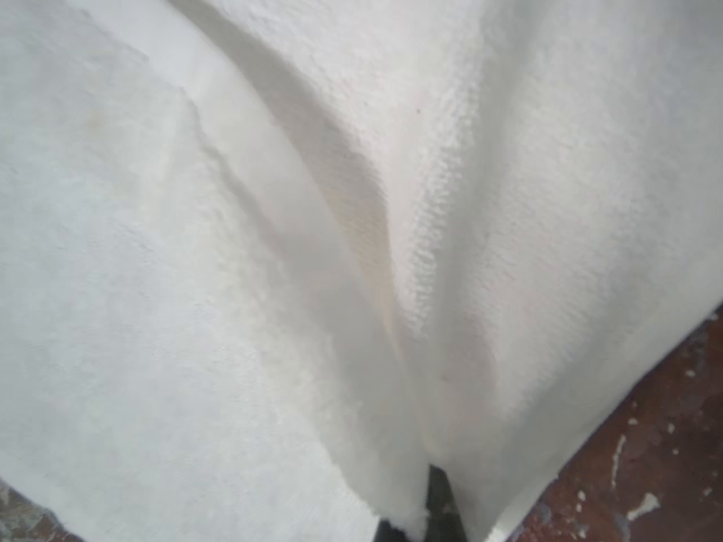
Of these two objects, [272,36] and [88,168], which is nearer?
[272,36]

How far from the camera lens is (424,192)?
0.300ft

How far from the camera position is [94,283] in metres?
0.131

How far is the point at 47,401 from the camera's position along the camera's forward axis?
0.494 feet

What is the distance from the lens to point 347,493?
0.396ft

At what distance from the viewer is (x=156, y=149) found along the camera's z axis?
10.9cm

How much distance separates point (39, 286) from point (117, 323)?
2.9 cm

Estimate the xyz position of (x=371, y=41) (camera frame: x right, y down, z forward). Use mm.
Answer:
(3, -50, 88)

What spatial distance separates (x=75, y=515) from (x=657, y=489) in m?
0.209

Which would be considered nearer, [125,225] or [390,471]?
[390,471]

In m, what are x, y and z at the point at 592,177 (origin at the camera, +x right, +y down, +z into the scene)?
(0.055, -0.021, 0.083)

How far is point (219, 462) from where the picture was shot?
0.132 meters

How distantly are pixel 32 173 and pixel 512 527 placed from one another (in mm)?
175

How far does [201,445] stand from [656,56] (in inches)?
6.41

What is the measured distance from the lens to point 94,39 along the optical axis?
11.0 centimetres

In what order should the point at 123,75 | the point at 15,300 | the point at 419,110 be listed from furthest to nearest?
1. the point at 15,300
2. the point at 123,75
3. the point at 419,110

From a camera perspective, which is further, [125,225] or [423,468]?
[125,225]

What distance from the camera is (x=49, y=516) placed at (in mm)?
176

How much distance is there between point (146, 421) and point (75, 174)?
0.075 metres

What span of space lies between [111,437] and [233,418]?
0.050 metres

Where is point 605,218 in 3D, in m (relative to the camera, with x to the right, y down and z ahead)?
(0.059, -0.012, 0.084)

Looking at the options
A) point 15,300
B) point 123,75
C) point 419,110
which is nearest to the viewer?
point 419,110

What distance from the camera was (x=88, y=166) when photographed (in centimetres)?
12.0
